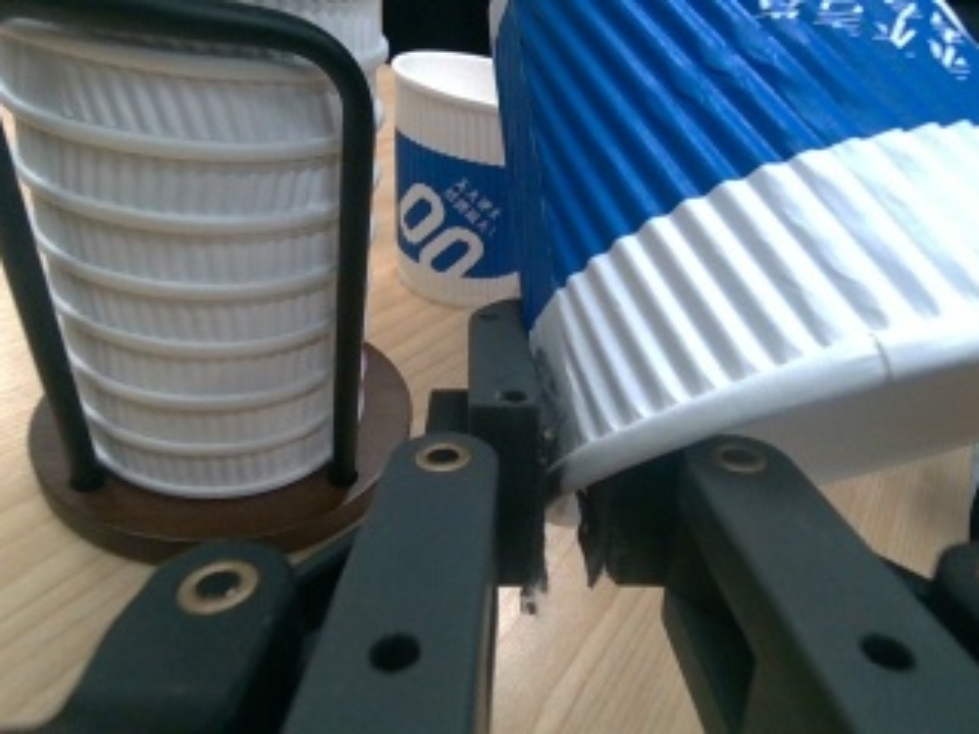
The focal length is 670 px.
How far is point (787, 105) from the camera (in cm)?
8.3
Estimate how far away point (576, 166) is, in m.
0.095
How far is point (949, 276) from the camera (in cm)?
7.2
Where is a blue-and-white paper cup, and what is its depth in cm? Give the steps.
Position in the image: (454, 252)
Opposite edges: (450, 52), (458, 302)
Size in the image = sqrt((458 - 450)^2 + (302 - 52)^2) = 250 px
Real size ≈ 10.9 cm
Depth = focal length * real size / size in the image = 670 * 10.9 / 250 = 29.2 cm
